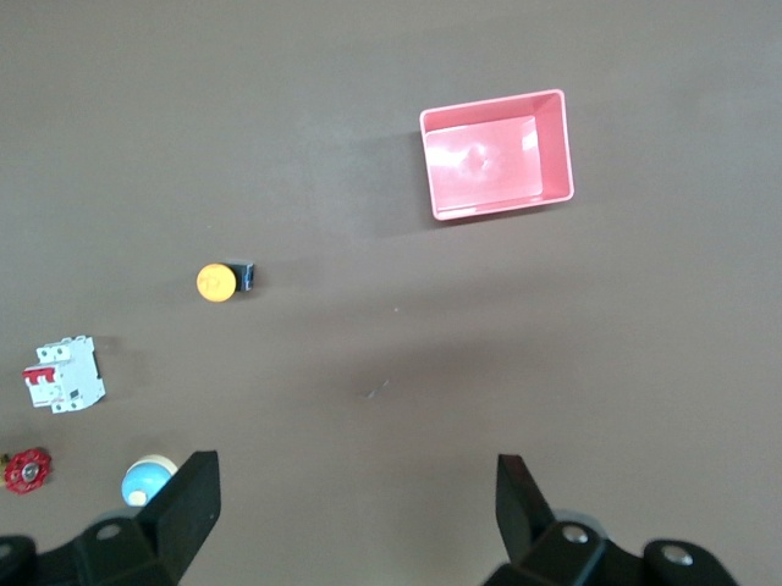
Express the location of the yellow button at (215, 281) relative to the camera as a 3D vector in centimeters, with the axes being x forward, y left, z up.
(46.8, 17.7, 1.3)
